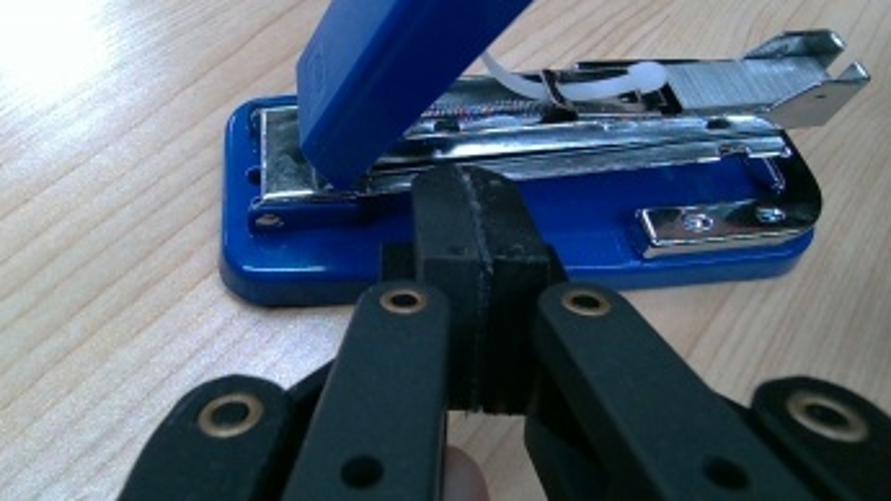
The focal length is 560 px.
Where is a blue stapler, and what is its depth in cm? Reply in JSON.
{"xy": [582, 225], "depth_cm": 12.1}
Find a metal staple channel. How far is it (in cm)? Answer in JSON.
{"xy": [634, 109], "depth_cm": 11.5}
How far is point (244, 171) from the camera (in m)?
0.118
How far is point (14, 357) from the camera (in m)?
0.103
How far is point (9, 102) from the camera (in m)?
0.137
